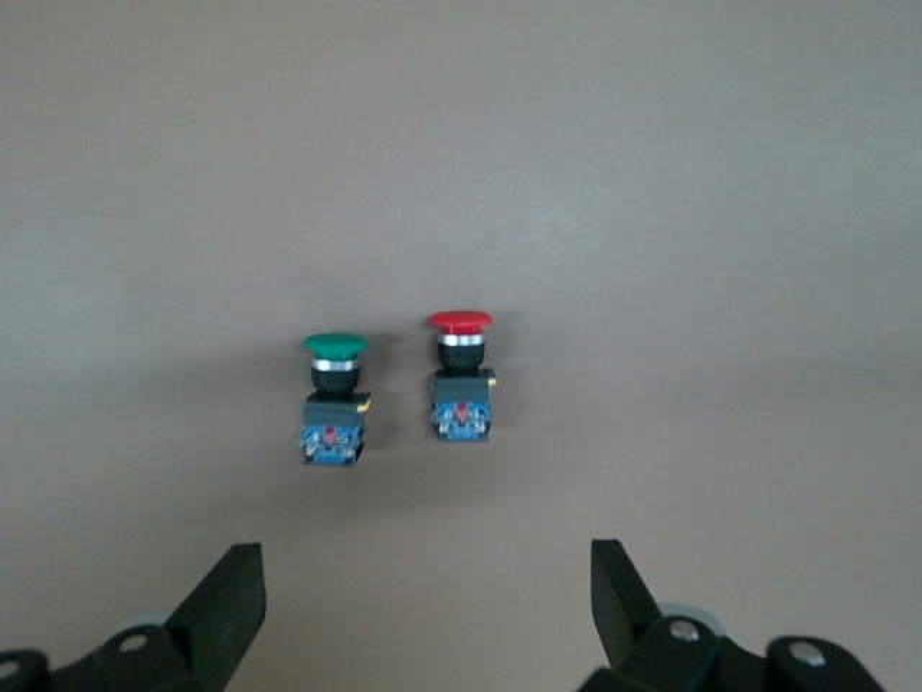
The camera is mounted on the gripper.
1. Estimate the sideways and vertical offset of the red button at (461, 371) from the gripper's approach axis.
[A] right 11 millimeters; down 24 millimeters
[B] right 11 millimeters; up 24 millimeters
B
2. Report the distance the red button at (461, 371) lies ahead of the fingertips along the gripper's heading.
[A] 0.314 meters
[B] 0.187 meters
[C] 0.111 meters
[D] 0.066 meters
B
